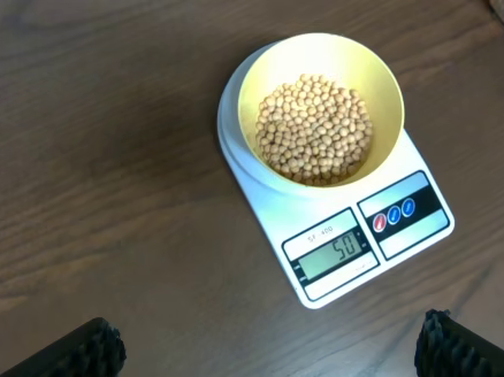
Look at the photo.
**Question:** Which direction and how far sideways to align the fingertips with the white scale located at <341, 237> in cm?
**Answer:** Right: 5.9cm

**Question:** From the wrist camera, does the pale yellow bowl located at <315, 53> show up left or right of the gripper?
**Answer:** Right

**Question:** How much should the hand move up or down, in its own frame, to line up with the pale yellow bowl located at <315, 53> in cm?
**Answer:** Up: 5.2cm

**Question:** How much more forward travel do the fingers need to be level with the pale yellow bowl located at <315, 53> in cm?
**Answer:** 24.2cm

**Question:** How much reach is still needed along the approach axis to get level with the white scale located at <341, 237> in cm?
**Answer:** 20.0cm

